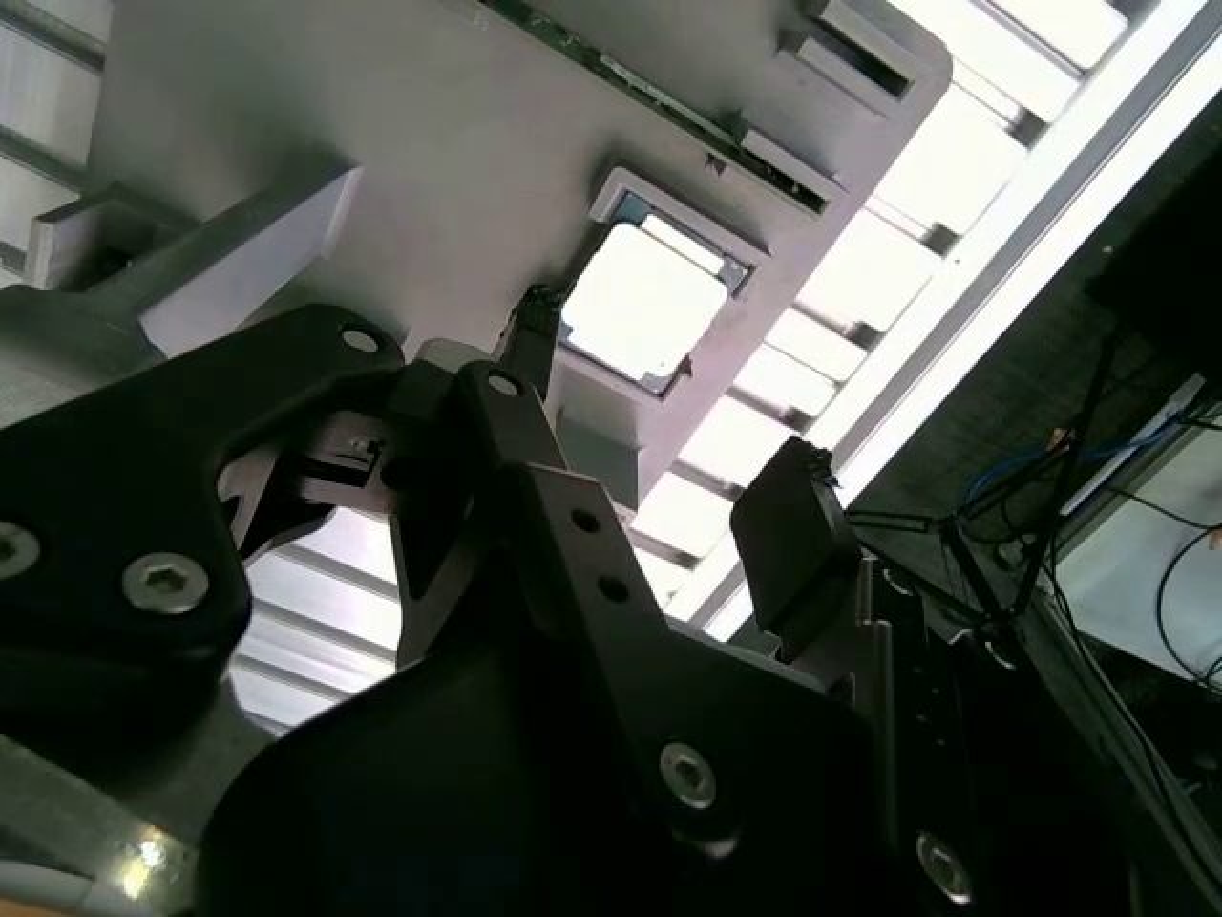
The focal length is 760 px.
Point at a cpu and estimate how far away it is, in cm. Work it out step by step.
Position in the image: (650, 304)
Edges: (604, 366), (675, 252)
Apparent size = √((675 − 604)² + (366 − 252)²) = 134 px
Real size ≈ 4.4 cm
Distance = focal length × real size ÷ apparent size = 760 × 4.4 ÷ 134 = 25.0 cm
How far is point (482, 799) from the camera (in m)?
0.061
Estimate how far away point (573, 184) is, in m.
0.236
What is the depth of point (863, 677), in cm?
9.4
